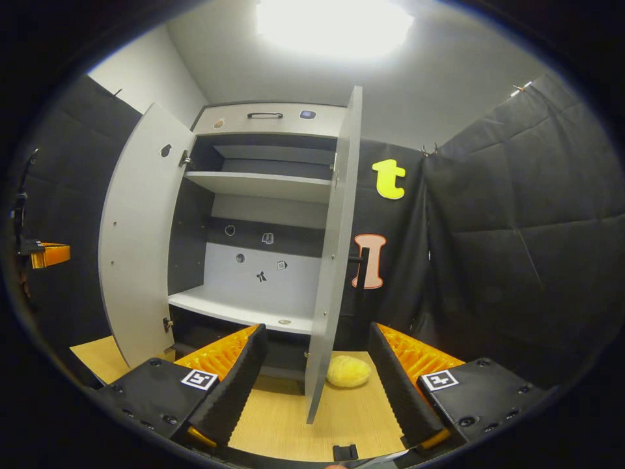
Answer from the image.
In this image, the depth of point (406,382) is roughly 6.2cm.
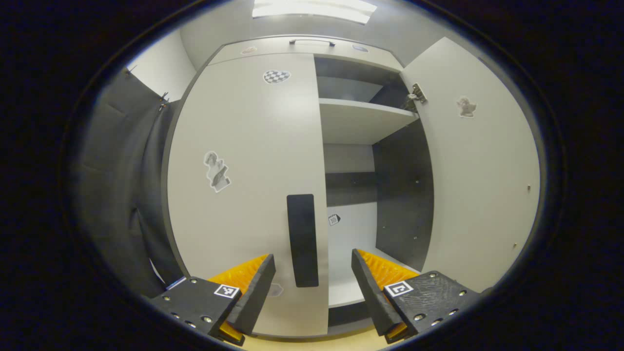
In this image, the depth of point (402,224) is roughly 37.1cm.
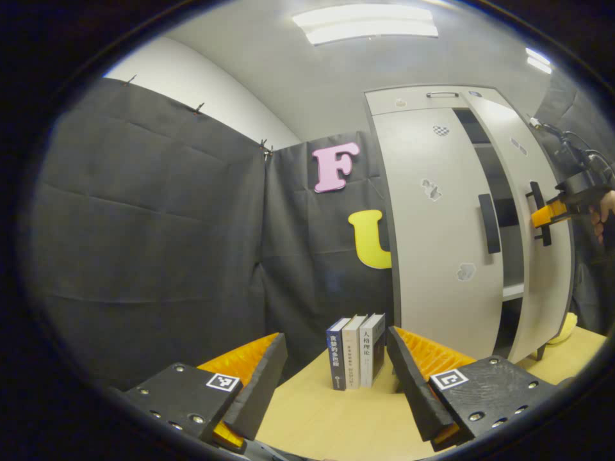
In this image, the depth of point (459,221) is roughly 35.8cm.
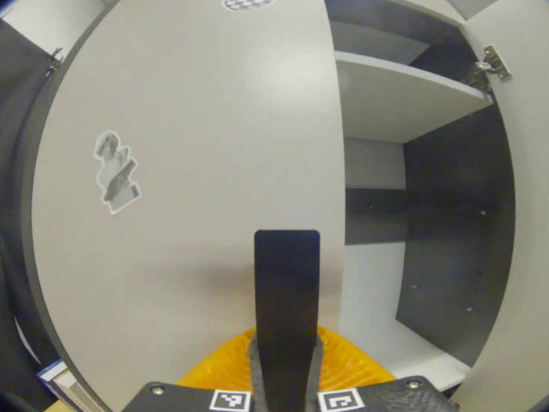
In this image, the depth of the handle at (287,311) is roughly 11.3cm.
